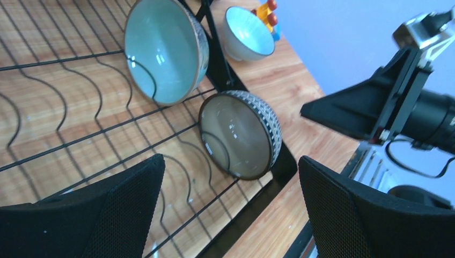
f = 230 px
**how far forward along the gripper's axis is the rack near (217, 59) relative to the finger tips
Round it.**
21 cm

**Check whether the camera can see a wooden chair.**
No

